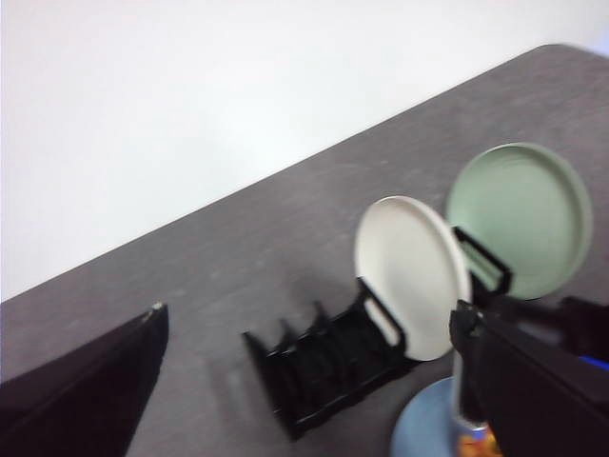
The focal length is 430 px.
1. Tell me if the cream-white plate located at (408,277) is farther away than the spot at pixel (83,182). Return a boolean.
False
2. What's the camera's distance to the rack located at (324,372)? Use centimeters.
56.4
3. How far off is the spot at pixel (453,246) from whoever took this picture? Use centimeters.
45.2
4. What's the distance from my viewpoint to the spot at pixel (513,413)? Use centimeters.
10.2
